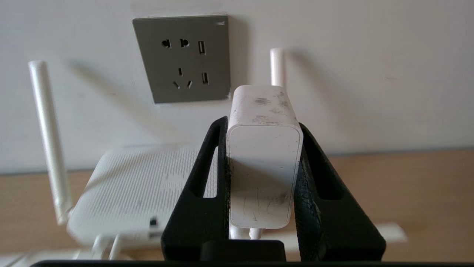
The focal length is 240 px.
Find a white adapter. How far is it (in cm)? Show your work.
Location: (264, 131)
Edges: (228, 157), (299, 157)
Size in the image = 299 - 228 = 71 px
True size: about 2.7 cm
Depth = focal length * true size / size in the image = 240 * 2.7 / 71 = 9.1 cm
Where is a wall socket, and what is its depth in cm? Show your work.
Location: (183, 42)
Edges: (143, 60), (228, 57)
Size in the image = sqrt((228 - 143)^2 + (60 - 57)^2) = 85 px
True size: about 8.3 cm
Depth = focal length * true size / size in the image = 240 * 8.3 / 85 = 23.4 cm
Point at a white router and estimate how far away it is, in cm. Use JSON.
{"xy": [119, 215], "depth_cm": 23.3}
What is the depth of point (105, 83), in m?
0.254
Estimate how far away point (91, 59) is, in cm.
23.8
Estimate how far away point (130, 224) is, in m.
0.226
